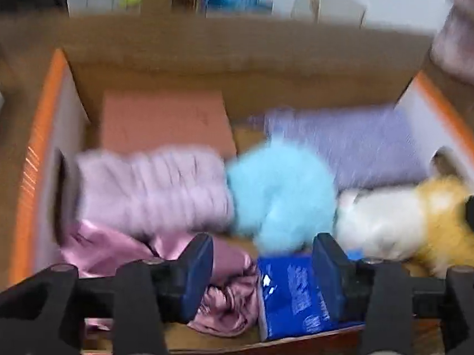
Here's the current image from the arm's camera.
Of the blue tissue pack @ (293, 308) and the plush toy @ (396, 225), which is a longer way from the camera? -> plush toy
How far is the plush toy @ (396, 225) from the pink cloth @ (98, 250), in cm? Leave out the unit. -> 18.7
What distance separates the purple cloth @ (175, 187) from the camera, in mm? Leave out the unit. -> 256
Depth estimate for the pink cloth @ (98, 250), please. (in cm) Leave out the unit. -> 20.5
